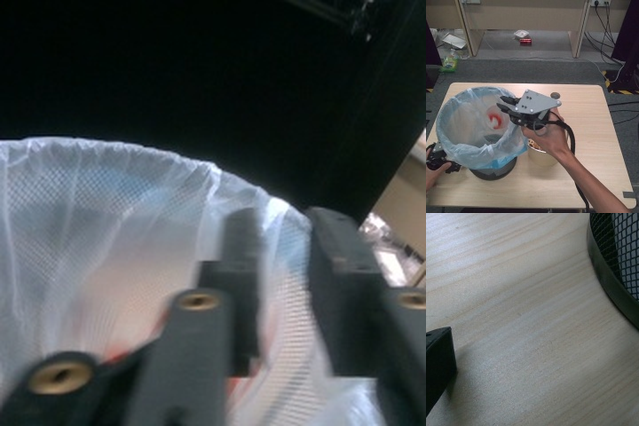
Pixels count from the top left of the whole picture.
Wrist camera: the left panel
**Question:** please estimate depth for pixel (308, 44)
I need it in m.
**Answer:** Close to 0.866 m.

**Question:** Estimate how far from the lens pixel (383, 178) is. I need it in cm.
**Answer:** The depth is 131.9 cm.

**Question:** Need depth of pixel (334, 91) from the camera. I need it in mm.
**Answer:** Its depth is about 985 mm.

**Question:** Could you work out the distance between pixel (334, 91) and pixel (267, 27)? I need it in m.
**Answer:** Roughly 0.284 m.

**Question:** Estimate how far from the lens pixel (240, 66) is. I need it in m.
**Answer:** It's 0.824 m away.

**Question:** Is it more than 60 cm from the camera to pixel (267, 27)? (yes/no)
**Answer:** yes

